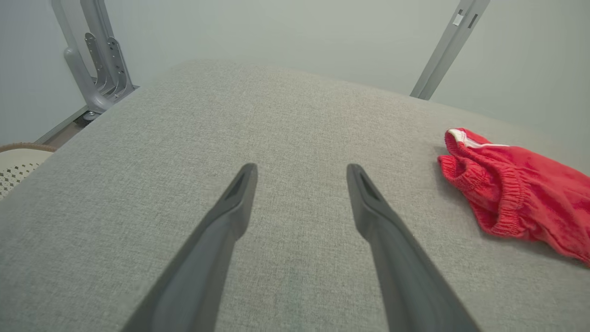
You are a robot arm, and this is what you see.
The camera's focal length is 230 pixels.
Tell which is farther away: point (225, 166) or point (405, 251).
Point (225, 166) is further.
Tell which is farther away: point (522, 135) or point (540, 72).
Point (540, 72) is further.
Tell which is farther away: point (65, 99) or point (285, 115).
Point (65, 99) is further.
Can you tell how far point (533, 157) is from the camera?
I'd say 22.3 cm.
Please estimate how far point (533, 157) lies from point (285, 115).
Around 27.6 cm, point to point.
